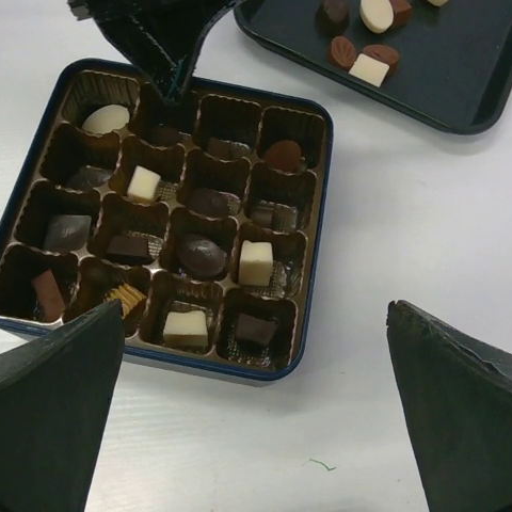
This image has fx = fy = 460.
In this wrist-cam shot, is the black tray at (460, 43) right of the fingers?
Yes

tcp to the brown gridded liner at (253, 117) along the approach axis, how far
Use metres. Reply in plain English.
Looking down the gripper's axis, the fingertips are behind the brown gridded liner at (253, 117) by 0.193 m.

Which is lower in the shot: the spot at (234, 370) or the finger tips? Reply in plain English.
In the shot, the spot at (234, 370) appears lower than the finger tips.

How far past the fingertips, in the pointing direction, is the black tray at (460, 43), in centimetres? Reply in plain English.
The black tray at (460, 43) lies ahead of the gripper tips, along the gripper axis, by 33.6 cm.

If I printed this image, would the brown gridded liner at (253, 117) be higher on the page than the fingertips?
Yes.

